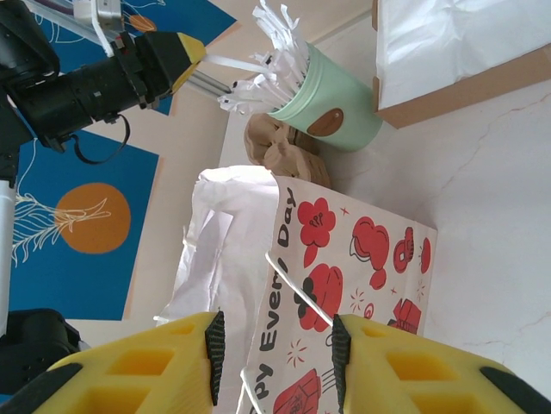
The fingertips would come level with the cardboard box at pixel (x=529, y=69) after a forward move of 0.297 meters.
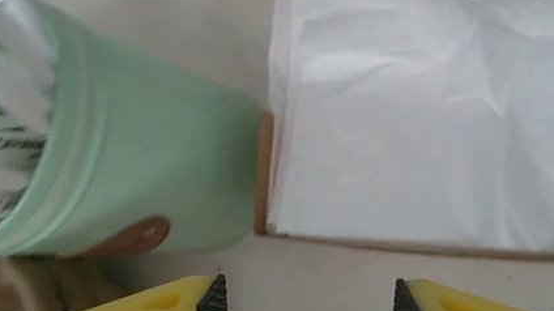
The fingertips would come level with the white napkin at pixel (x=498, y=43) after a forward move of 0.145 meters.
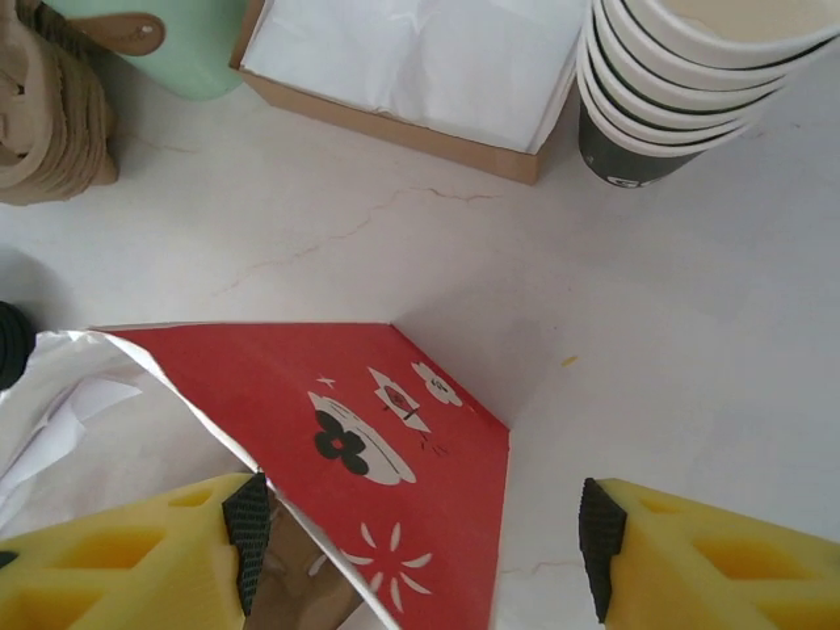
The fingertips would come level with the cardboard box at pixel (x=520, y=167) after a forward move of 0.252 meters.
